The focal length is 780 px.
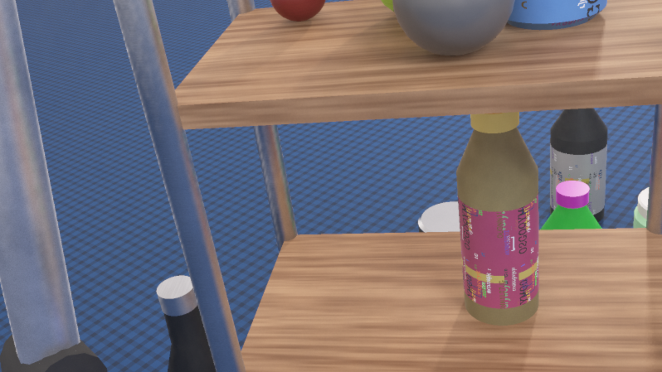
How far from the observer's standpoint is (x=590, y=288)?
564 mm

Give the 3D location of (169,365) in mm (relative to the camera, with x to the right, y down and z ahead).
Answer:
(-133, 148, 640)

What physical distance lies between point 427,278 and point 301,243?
0.121 m

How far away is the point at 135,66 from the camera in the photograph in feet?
1.371

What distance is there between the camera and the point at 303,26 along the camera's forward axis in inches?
20.80

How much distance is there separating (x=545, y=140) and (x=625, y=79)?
86.4 cm

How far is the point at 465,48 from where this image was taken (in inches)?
16.63

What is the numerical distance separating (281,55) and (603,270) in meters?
0.289

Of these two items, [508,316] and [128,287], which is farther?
[128,287]

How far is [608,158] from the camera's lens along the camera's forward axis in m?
1.153

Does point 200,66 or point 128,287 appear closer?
point 200,66

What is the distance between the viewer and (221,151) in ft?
4.449

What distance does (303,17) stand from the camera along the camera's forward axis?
52.8 cm

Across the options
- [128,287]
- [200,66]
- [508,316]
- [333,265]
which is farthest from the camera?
[128,287]

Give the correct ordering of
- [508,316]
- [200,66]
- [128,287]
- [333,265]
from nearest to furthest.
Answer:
[200,66] < [508,316] < [333,265] < [128,287]

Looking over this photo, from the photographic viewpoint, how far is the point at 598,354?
1.661 ft

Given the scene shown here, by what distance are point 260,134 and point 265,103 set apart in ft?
0.657

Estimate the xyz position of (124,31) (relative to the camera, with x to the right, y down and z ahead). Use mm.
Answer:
(-109, -81, 409)

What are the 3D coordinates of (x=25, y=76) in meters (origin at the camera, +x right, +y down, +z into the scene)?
(-0.241, -0.086, 0.614)

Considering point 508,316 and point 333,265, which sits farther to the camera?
point 333,265

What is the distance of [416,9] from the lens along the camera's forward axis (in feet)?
1.350

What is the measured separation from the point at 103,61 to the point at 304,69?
1540 mm

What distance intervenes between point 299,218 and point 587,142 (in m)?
0.409
